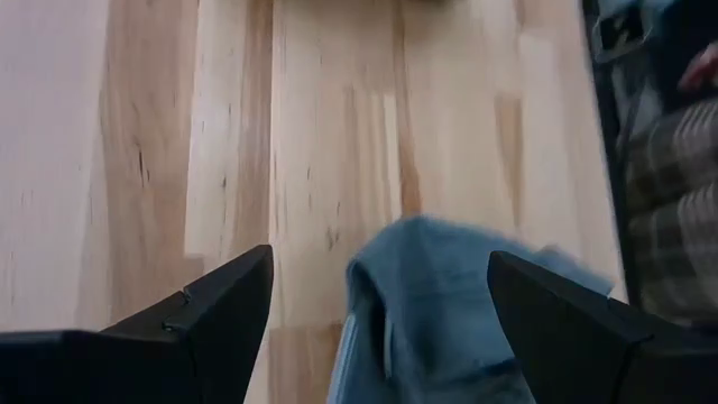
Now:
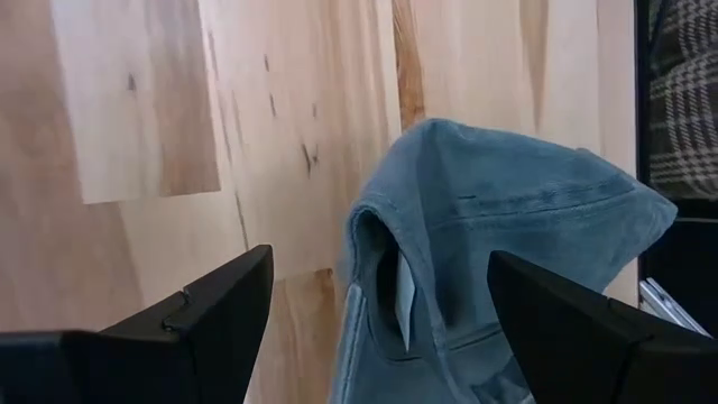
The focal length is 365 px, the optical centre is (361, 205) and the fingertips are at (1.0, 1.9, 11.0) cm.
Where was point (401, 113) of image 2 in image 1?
[401, 213]
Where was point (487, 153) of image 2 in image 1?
[455, 241]
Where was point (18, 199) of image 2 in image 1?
[148, 251]
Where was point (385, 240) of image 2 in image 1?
[373, 292]
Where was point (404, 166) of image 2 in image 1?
[387, 239]
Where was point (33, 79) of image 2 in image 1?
[171, 176]
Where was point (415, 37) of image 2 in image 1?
[414, 154]
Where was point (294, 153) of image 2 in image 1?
[322, 236]
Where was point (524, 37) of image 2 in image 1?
[503, 156]
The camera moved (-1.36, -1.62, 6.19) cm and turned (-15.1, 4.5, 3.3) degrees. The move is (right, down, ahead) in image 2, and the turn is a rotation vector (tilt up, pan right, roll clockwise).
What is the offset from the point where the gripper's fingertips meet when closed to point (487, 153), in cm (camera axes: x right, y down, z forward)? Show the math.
Same point in image 1: (455, 241)
Lens distortion: small
With the camera's turn undone = (455, 241) rotated by (15.1, -4.5, -3.3) degrees = (425, 140)
Disparity in x = 425 − 487 = -62 px
Pixels from centre = 425 − 361 = 64 px
Depth = (focal length × move right − pixels from centre × move ahead) / disparity = (365 × (-1.36) − 64 × 6.19) / (-62) = (-496.4 − 396.16) / (-62) = -892.56 / (-62) = 14.4 cm
Right of the camera = (x − centre x) × depth / focal length = (487 − 361) × 14.4 / 365 = 5.0 cm
Down from the camera = (y − centre y) × depth / focal length = (153 − 205) × 14.4 / 365 = -2.1 cm
Offset = (right, down, depth) − fingertips = (5.0, -2.1, 14.4) − (1.0, 1.9, 11.0) = (4.0, -4.0, 3.4) cm
Between the fingers? no
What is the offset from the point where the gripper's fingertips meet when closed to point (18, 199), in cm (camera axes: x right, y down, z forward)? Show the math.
Same point in image 1: (148, 251)
Lens distortion: small
With the camera's turn undone = (148, 251) rotated by (15.1, -4.5, -3.3) degrees = (109, 168)
Disparity in x = 109 − 18 = 91 px
Pixels from centre = 109 − 361 = -252 px
Depth = (focal length × move right − pixels from centre × move ahead) / disparity = (365 × (-1.36) − (-252) × 6.19) / 91 = (-496.4 − (-1559.88)) / 91 = 1063.48 / 91 = 11.7 cm
Right of the camera ≈ -11.2 cm
Down from the camera ≈ -0.2 cm
Offset = (right, down, depth) − fingertips = (-11.2, -0.2, 11.7) − (1.0, 1.9, 11.0) = (-12.2, -2.1, 0.7) cm
Between the fingers? no
